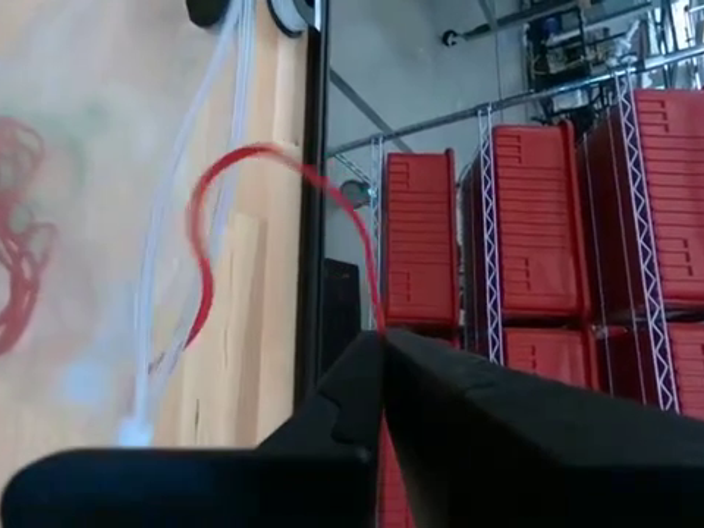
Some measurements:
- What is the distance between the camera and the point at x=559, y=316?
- 1.22 metres.
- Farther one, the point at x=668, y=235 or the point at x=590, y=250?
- The point at x=590, y=250.
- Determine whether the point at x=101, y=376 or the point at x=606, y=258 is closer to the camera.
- The point at x=101, y=376.
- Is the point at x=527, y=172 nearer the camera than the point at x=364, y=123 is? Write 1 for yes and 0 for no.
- 1
